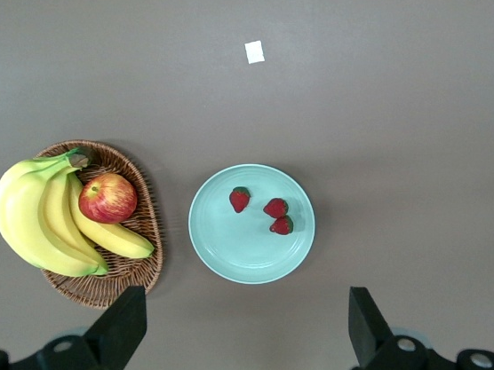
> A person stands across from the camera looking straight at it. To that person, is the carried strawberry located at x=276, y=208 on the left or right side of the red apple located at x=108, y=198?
left
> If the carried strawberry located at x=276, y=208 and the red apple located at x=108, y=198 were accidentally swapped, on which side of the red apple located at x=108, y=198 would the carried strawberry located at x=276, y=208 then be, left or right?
left
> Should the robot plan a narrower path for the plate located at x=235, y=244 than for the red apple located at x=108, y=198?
no
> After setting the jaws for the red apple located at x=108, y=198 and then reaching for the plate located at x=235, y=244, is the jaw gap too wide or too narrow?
too narrow
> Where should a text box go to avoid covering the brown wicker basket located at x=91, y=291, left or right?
right
